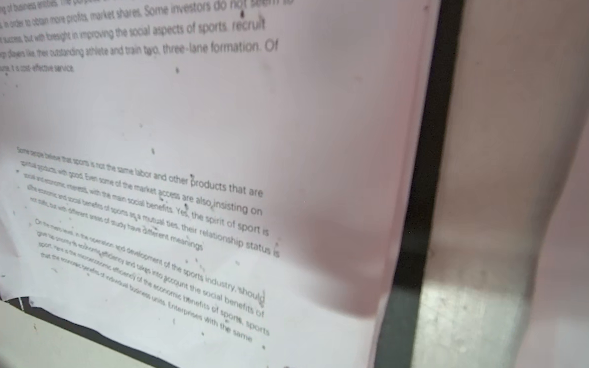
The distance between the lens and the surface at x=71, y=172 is 143 mm.
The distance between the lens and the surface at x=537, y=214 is 97 mm.
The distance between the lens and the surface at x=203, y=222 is 128 mm.
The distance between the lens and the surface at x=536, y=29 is 86 mm.
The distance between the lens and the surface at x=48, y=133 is 141 mm.
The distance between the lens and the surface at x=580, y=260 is 97 mm.
